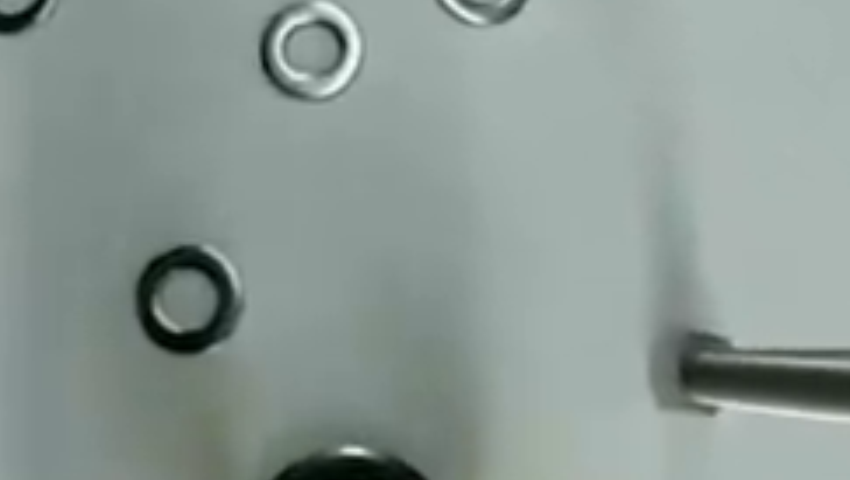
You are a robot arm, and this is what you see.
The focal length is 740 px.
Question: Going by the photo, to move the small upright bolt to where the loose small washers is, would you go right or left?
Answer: left

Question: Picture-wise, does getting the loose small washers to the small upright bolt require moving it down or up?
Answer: down

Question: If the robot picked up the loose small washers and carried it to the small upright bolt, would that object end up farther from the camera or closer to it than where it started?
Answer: closer

